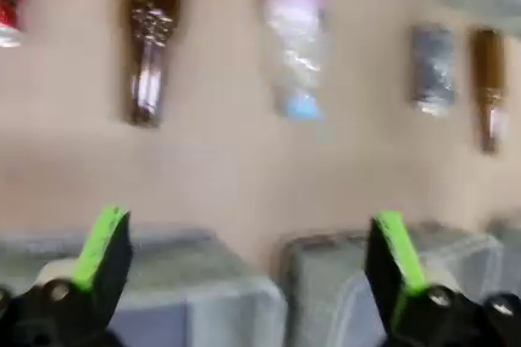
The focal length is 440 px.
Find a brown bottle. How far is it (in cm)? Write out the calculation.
Location: (152, 3)
Edge pixels: (126, 10), (177, 15)
Apparent size = √((177 − 126)² + (15 − 10)²) = 51 px
Physical size ≈ 4.3 cm
Depth = focal length × physical size ÷ apparent size = 440 × 4.3 ÷ 51 = 37.1 cm
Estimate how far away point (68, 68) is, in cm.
36.3
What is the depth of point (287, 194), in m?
0.450
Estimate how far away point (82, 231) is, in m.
0.362
